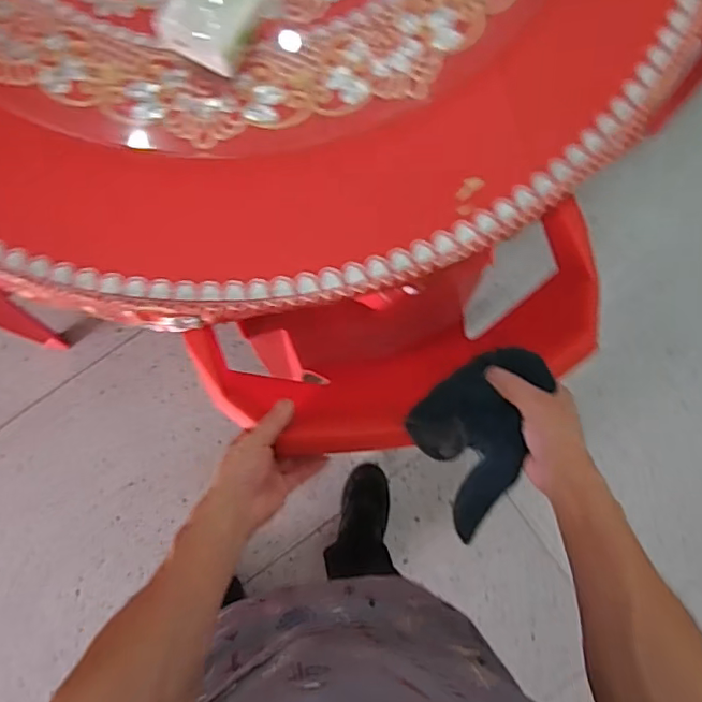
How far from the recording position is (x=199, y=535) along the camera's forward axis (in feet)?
1.73

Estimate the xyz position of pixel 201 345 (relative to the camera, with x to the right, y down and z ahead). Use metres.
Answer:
(-0.174, -0.007, 0.711)

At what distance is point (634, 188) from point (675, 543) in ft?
2.73

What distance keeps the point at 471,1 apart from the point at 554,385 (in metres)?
0.49

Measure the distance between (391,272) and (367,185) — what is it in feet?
0.35

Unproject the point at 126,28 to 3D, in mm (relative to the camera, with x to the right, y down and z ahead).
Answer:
(-271, -388, 736)

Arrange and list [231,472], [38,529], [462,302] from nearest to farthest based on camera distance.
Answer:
1. [231,472]
2. [462,302]
3. [38,529]

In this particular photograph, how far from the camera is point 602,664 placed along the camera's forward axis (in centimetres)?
46.0

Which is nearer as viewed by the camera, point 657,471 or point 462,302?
point 462,302

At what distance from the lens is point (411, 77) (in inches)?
29.48

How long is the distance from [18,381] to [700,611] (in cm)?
166.4

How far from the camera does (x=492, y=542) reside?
1.40 metres

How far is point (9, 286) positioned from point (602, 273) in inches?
48.40

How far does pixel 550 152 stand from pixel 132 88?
1.669 feet

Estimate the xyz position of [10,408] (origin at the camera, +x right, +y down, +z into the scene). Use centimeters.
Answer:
(-78.1, 13.2, 140.1)

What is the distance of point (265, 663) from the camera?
51.9 centimetres

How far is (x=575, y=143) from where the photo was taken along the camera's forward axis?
74.6 centimetres

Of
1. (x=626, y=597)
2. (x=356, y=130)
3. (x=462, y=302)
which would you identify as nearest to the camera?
(x=626, y=597)

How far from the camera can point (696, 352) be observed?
1.42 m

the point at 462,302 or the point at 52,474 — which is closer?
the point at 462,302

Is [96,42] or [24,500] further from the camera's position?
[24,500]

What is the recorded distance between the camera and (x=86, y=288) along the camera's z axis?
714 mm

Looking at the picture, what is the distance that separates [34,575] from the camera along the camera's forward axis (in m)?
1.37
